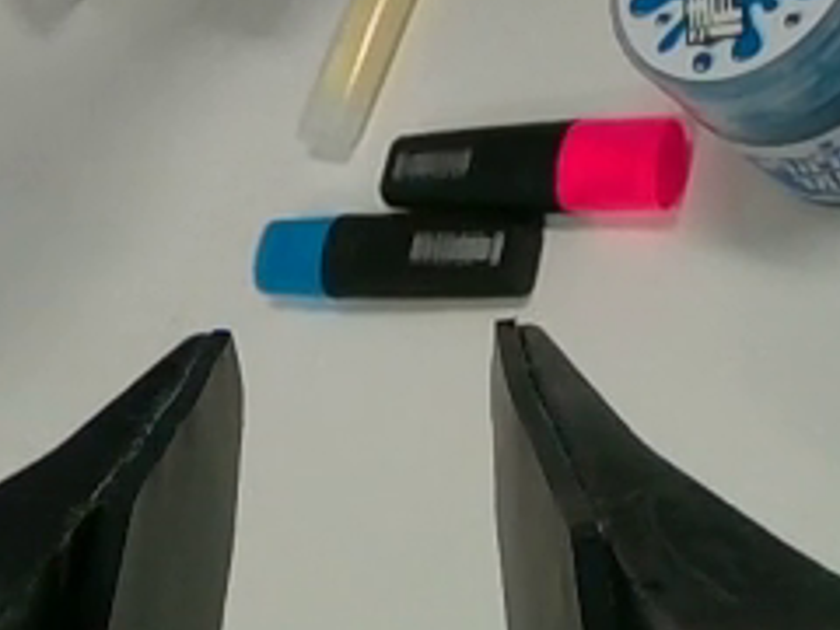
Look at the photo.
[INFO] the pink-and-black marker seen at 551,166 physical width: 1.0 in.
